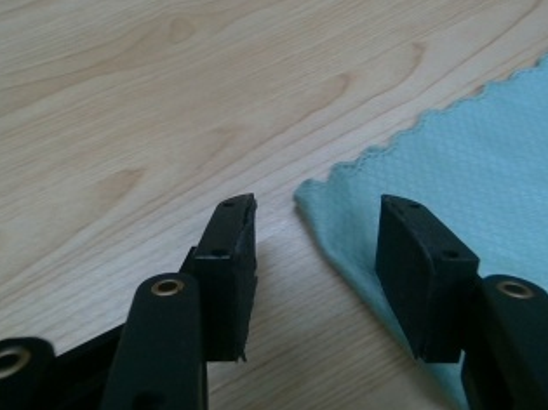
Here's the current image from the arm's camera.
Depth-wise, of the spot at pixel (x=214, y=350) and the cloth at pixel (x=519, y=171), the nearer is the spot at pixel (x=214, y=350).
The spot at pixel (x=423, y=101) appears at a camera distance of 0.135 meters.
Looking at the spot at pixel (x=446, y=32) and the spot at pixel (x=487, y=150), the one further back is the spot at pixel (x=446, y=32).
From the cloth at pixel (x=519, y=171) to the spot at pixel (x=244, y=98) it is 0.098 meters.
